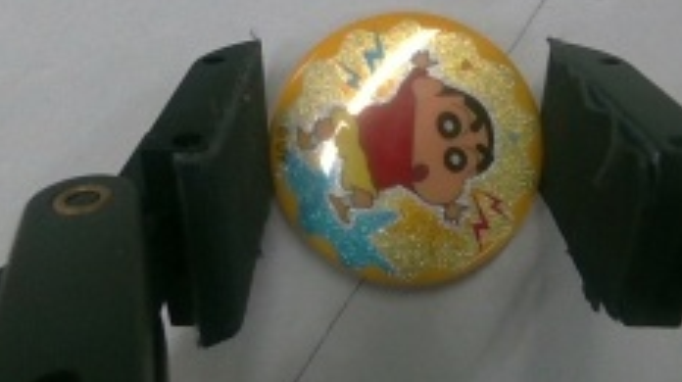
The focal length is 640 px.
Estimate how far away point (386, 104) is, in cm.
9.2
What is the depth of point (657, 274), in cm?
7.8
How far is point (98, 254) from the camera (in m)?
0.065
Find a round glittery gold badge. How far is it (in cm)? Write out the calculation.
Position in the image: (407, 145)
Endpoints: (271, 149), (539, 149)
Size in the image = 539 - 271 = 268 px
True size: about 4.0 cm
Distance = focal length * true size / size in the image = 640 * 4.0 / 268 = 9.6 cm
